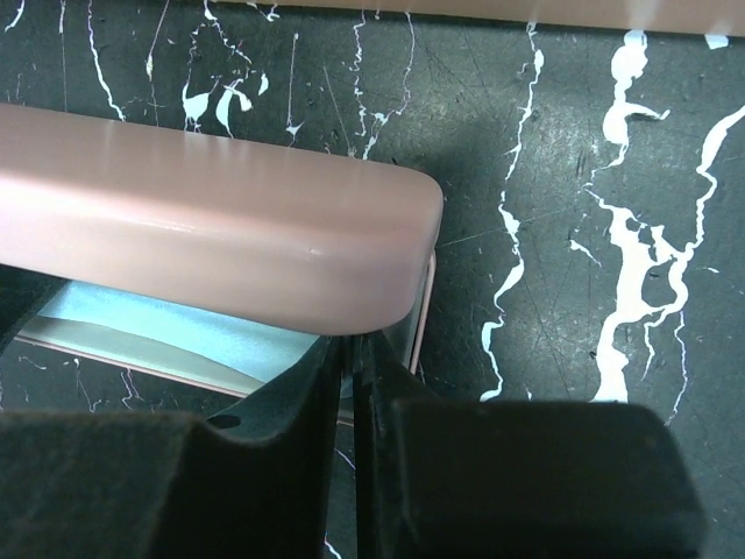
In this wrist-cam shot, is the light blue cloth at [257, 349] on the left or the right side of the fingers? Tell me briefly.
It's left for the light blue cloth.

How far is the light blue cloth from me, looking through this camera? Tell me briefly.
About 15.9 cm.

